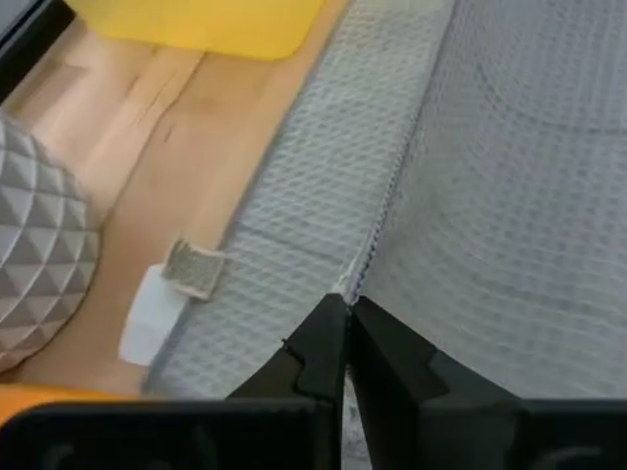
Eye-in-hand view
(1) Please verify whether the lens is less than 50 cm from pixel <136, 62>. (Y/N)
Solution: Y
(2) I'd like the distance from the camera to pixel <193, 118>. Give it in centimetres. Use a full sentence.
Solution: In camera coordinates, pixel <193, 118> has a depth of 25.8 cm.
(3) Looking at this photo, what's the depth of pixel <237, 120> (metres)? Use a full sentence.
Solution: The z-distance from the camera to pixel <237, 120> is 0.251 m.
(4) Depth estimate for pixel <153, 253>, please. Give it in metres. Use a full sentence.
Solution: Pixel <153, 253> lies at roughly 0.219 m from the camera.
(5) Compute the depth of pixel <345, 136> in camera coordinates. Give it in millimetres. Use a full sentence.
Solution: From where the picture was taken, pixel <345, 136> is about 234 mm away.
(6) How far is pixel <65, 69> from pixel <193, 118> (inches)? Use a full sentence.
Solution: Between pixel <65, 69> and pixel <193, 118>, the distance is 4.7 in.
